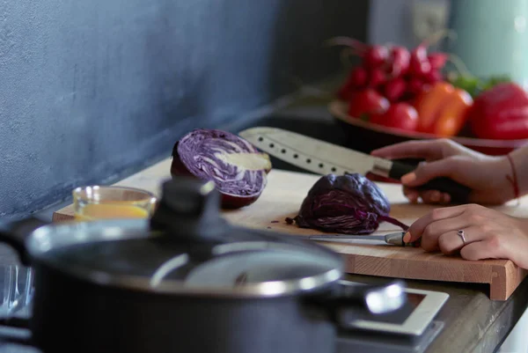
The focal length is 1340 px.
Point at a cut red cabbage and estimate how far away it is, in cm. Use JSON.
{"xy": [345, 206], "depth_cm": 144.2}
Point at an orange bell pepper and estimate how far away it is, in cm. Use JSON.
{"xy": [443, 109], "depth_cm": 196.1}
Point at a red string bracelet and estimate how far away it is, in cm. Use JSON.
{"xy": [514, 180], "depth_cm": 160.5}
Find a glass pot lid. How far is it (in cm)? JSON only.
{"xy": [187, 251], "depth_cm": 105.1}
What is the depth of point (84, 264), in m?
1.04
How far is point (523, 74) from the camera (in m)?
2.31
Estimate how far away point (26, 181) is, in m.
1.50
